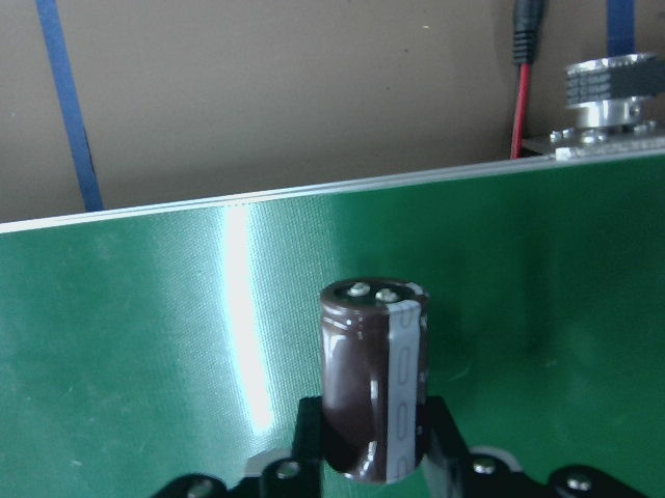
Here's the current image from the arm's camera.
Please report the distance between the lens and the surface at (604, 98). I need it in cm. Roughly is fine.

About 16 centimetres

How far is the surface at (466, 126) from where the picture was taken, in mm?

About 204 millimetres

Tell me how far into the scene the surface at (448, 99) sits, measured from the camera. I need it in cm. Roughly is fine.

About 20 centimetres

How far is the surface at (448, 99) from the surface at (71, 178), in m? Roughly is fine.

About 0.19 metres

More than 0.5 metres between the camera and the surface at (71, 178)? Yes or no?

No

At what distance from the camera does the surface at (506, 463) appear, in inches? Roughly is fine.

About 5 inches

